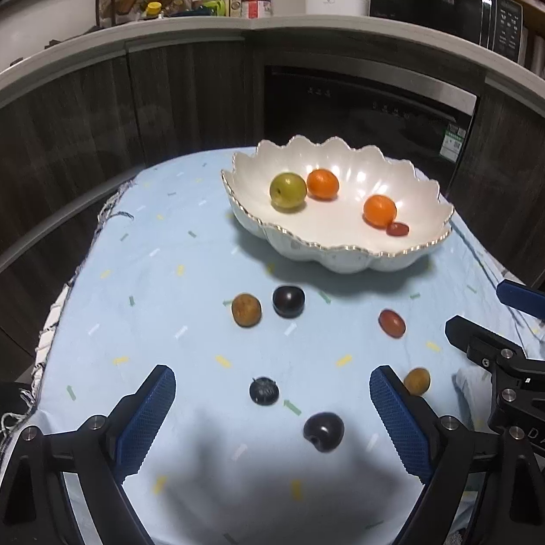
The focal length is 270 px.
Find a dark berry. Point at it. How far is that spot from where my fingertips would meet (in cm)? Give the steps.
Where the fingertips would meet: pixel (270, 364), depth ≈ 13.1 cm
Dark berry: pixel (263, 390), depth ≈ 18.3 cm
Forward = object depth - fingertip depth = 18.3 - 13.1 = 5.2 cm
Right of the fingertips ≈ -0.5 cm
Down from the fingertips ≈ 3.4 cm
Total distance = √(forward² + right² + down²) = √(5.2² + (-0.5)² + 3.4²) = 6.2 cm
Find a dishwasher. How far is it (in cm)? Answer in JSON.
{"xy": [362, 108], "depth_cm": 50.2}
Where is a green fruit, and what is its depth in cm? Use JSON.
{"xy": [288, 192], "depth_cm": 30.8}
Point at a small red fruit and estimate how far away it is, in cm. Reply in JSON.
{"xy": [397, 229], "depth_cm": 29.8}
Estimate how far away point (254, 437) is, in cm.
17.0
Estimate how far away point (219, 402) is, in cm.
18.6
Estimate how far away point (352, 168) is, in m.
0.373
